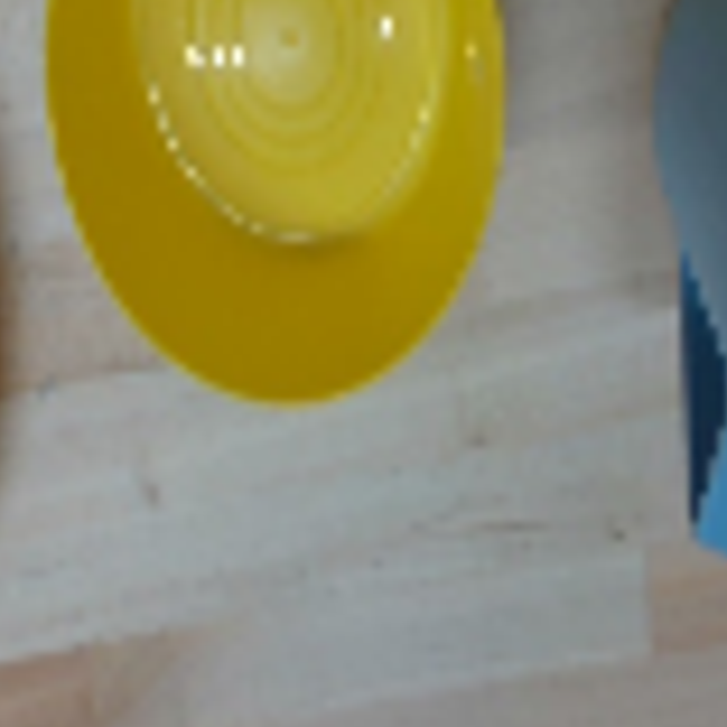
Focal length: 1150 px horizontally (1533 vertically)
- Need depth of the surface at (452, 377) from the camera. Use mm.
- 370 mm or so.
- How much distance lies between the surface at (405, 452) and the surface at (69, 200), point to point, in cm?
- The distance is about 12.3 cm.
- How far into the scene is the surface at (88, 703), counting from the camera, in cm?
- Looks like 41.3 cm.
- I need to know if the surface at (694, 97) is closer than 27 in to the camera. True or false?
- True.
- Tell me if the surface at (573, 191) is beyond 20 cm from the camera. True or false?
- True.
